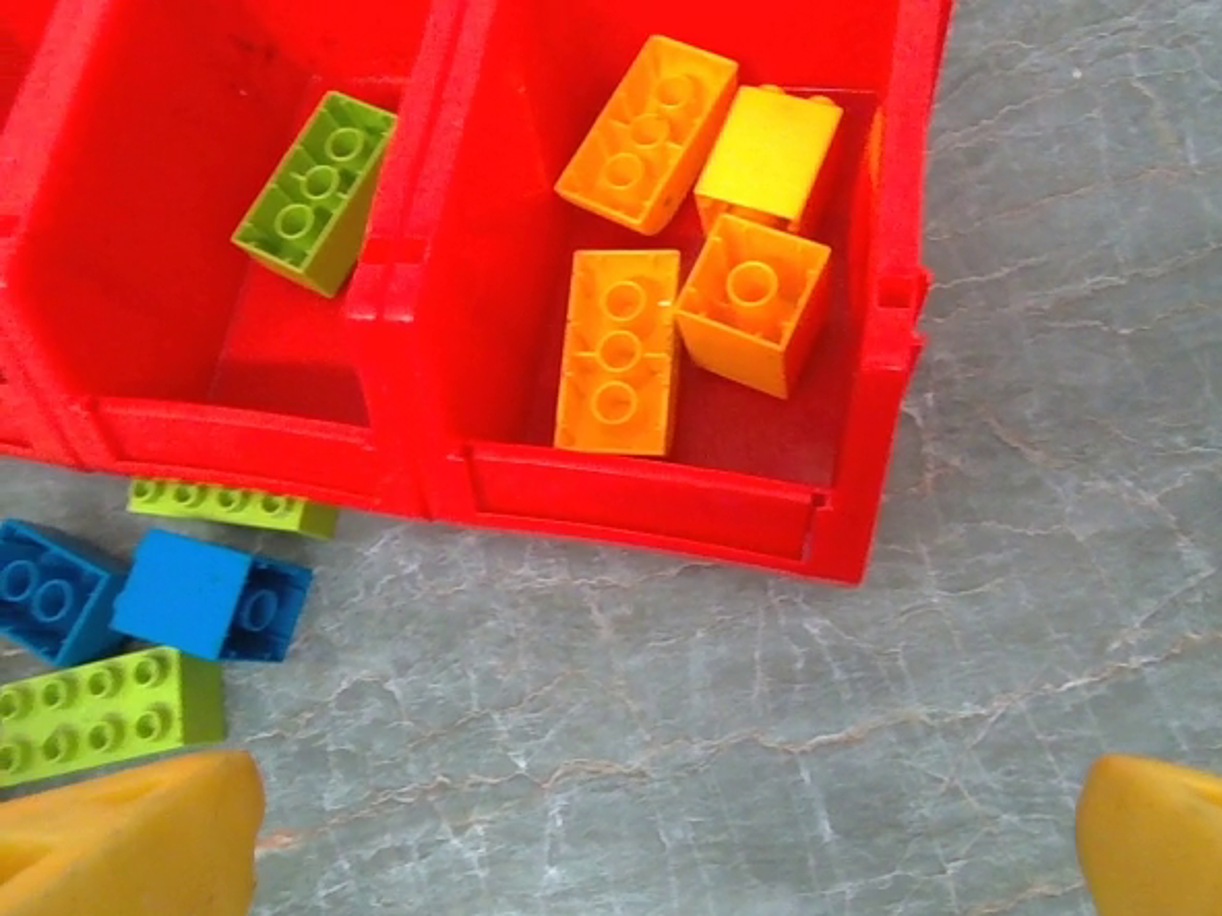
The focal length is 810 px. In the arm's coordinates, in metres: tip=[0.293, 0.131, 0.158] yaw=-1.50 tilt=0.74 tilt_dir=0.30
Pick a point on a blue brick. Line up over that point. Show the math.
Blue brick: at (222, 604)
Going straight down, the gripper lands at: (774, 743)
Error right in the image ≈ -0.156 m
Error up in the image ≈ 0.038 m
Image right, in the arm's axes = (cos(yaw), sin(yaw)) = (cos(-1.50), sin(-1.50)) = (0.071, -0.997)
Image up, in the arm's axes = (-sin(yaw), cos(yaw)) = (0.997, 0.071)
Move = error right · image right + error up · image up = -0.156 · (0.071, -0.997) + 0.038 · (0.997, 0.071) = (0.027, 0.158) m
Target = tip + move = (0.293, 0.131) + (0.027, 0.158) = (0.320, 0.289) m
Length of the move = √(0.027² + 0.158²) = 0.160 m
Lined up before moving (within 0.02 m)? 0.160 ≥ 0.02, so no
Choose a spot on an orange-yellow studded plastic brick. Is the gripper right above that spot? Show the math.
Orange-yellow studded plastic brick: at (617, 360)
Going straight down, the gripper lands at: (774, 743)
Error right in the image ≈ -0.040 m
Error up in the image ≈ 0.109 m
Image right, in the arm's axes = (cos(yaw), sin(yaw)) = (cos(-1.50), sin(-1.50)) = (0.071, -0.997)
Image up, in the arm's axes = (-sin(yaw), cos(yaw)) = (0.997, 0.071)
Move = error right · image right + error up · image up = -0.040 · (0.071, -0.997) + 0.109 · (0.997, 0.071) = (0.106, 0.048) m
Target = tip + move = (0.293, 0.131) + (0.106, 0.048) = (0.399, 0.179) m
Length of the move = √(0.106² + 0.048²) = 0.116 m
Lined up (within 0.02 m)? 0.116 ≥ 0.02, so no
